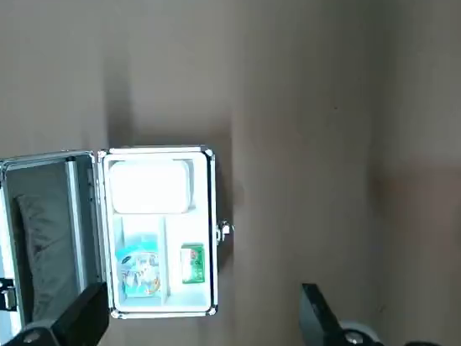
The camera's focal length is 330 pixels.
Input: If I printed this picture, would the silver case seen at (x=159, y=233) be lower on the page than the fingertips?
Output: no
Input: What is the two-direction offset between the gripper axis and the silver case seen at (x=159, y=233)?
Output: 0.09 meters to the left, 0.07 meters down
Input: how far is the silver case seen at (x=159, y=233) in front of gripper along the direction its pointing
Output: 0.33 meters
